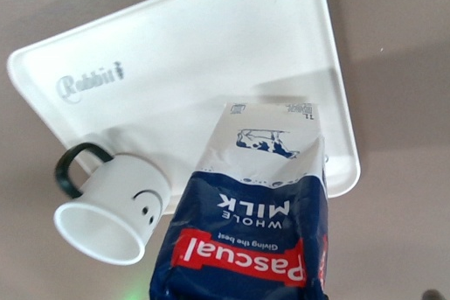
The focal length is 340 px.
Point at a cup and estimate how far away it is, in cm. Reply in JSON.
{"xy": [85, 222], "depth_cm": 36.7}
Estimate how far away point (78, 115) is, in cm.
35.3
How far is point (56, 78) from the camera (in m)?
0.327
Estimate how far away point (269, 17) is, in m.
0.251
